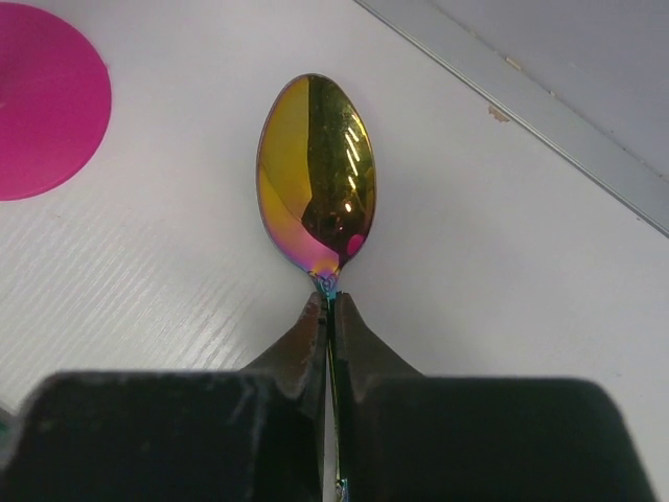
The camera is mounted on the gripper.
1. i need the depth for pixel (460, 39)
roughly 18 centimeters
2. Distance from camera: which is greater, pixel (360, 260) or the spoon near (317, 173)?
pixel (360, 260)
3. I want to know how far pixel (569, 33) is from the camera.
roughly 15 centimeters
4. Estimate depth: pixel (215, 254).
roughly 15 centimeters
